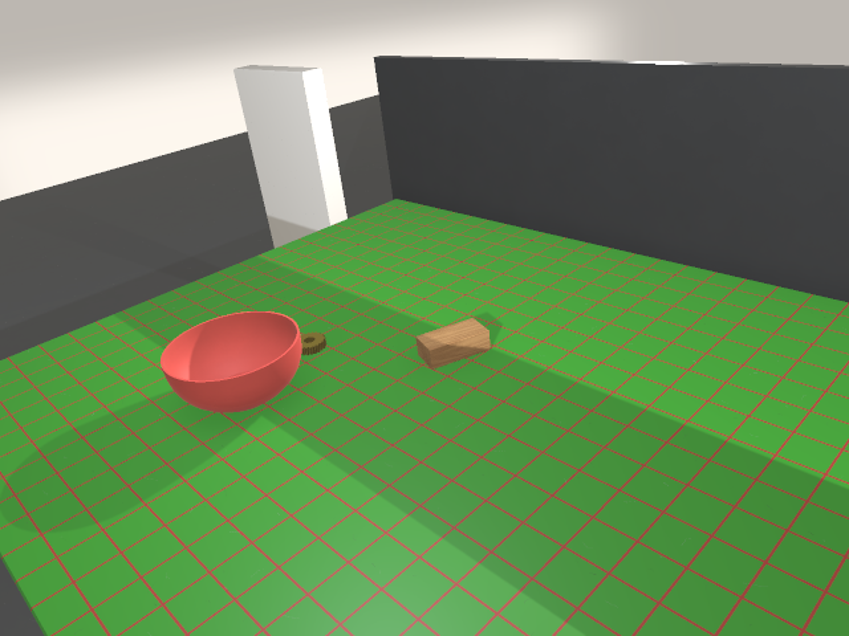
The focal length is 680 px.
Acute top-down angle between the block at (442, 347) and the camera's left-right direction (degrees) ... 25
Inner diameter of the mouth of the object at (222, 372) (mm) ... 170
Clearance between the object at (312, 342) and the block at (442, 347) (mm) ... 144
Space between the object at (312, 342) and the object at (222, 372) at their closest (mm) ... 32
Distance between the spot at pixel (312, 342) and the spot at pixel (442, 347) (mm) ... 204
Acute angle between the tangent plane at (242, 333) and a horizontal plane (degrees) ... 75
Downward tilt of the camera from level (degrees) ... 28
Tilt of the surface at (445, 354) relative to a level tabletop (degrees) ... 90
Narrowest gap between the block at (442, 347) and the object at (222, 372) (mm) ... 154
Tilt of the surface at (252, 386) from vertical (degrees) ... 8
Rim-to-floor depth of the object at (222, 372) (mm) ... 72
